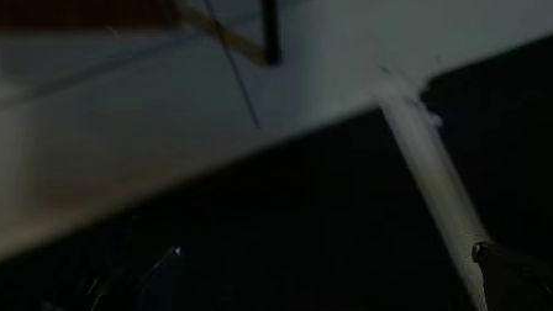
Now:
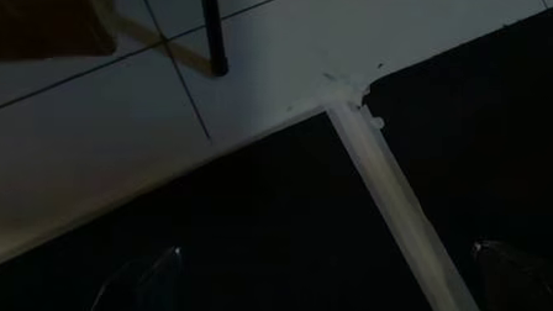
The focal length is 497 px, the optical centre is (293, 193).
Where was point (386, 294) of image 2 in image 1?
[435, 300]
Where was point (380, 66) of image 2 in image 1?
[439, 60]
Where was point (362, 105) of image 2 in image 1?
[419, 102]
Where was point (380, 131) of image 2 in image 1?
[437, 129]
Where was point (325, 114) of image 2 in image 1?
[379, 109]
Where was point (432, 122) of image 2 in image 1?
[492, 123]
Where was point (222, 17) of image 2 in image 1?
[279, 6]
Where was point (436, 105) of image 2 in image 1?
[497, 105]
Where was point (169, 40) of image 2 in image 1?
[223, 27]
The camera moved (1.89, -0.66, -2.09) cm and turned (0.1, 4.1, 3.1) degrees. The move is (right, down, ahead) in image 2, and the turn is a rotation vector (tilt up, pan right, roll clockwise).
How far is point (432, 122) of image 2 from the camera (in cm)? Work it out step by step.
Match in image 1: (492, 123)
Lens distortion: small
With the camera's turn undone = (492, 123) rotated by (-0.1, -4.1, -3.1) degrees = (448, 116)
Parallax in x = 448 - 432 = 16 px
Pixels from centre = 448 - 293 = 155 px
Depth = (focal length * move right - pixels from centre * move ahead) / parallax = (497 * 1.89 - 155 * (-2.09)) / 16 = (939.33 - (-323.95)) / 16 = 1263.28 / 16 = 79.0 cm
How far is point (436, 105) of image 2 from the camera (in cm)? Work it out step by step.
Match in image 1: (497, 105)
Lens distortion: small
With the camera's turn undone = (497, 105) rotated by (-0.1, -4.1, -3.1) degrees = (452, 98)
Parallax in x = 452 - 436 = 16 px
Pixels from centre = 452 - 293 = 159 px
Depth = (focal length * move right - pixels from centre * move ahead) / parallax = (497 * 1.89 - 159 * (-2.09)) / 16 = (939.33 - (-332.31)) / 16 = 1271.64 / 16 = 79.5 cm
